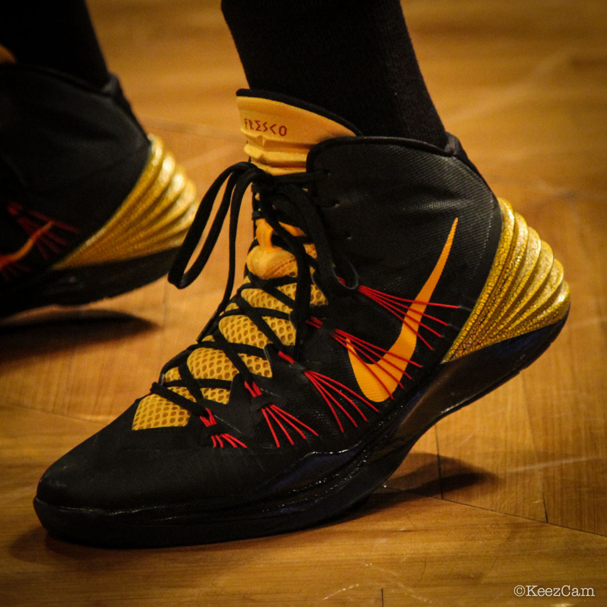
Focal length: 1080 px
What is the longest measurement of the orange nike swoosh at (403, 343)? Approximately 4.4 inches.
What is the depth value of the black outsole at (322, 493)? Approximately 23.4 inches.
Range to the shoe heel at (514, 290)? Approximately 23.9 inches.
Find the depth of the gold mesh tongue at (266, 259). Approximately 24.1 inches.
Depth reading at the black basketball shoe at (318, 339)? Approximately 23.7 inches.
